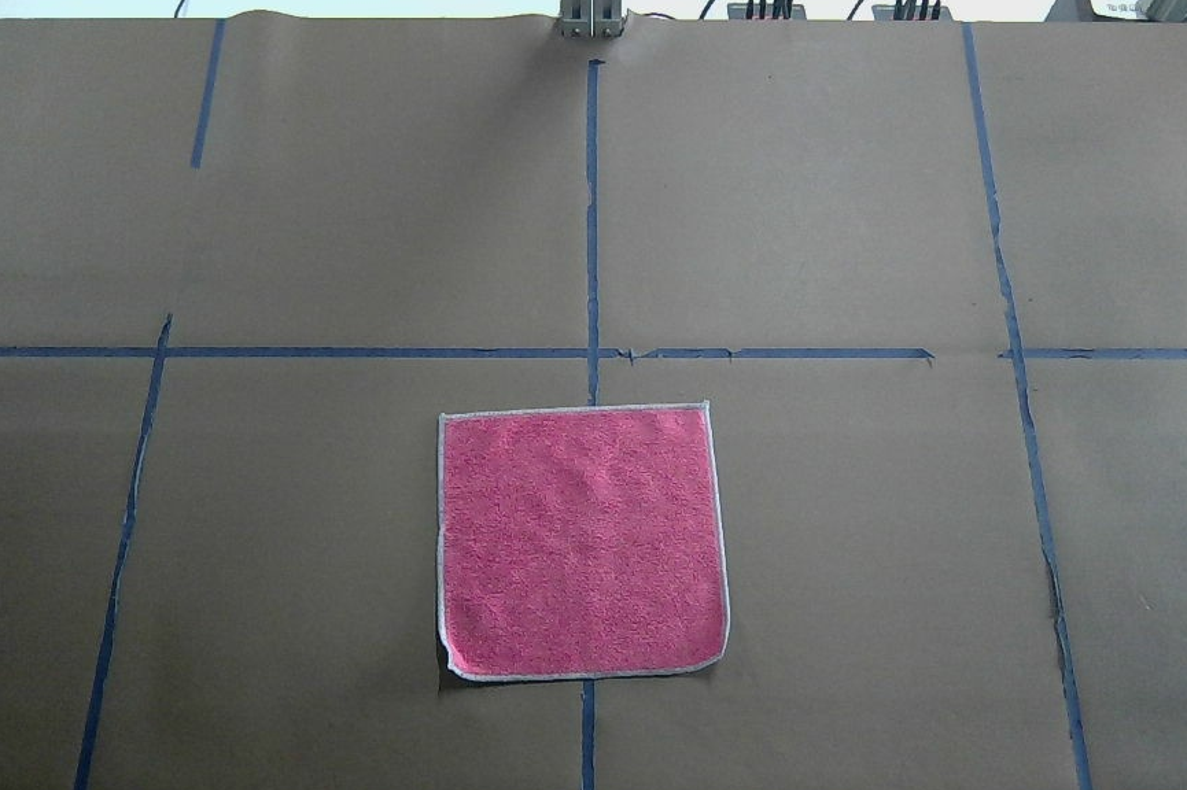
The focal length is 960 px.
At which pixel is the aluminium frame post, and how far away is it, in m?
(590, 6), 0.992 m
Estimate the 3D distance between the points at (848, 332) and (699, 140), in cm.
25.9
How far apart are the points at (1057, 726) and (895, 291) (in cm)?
41.8
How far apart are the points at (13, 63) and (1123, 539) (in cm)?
120.0
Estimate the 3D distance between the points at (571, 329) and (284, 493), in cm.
29.9
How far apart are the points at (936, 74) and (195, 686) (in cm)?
93.9
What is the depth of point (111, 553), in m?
0.82
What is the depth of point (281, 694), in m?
0.79
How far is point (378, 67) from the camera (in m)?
1.02
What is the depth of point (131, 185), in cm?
96.0
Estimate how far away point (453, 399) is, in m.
0.88
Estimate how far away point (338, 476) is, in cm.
85.3
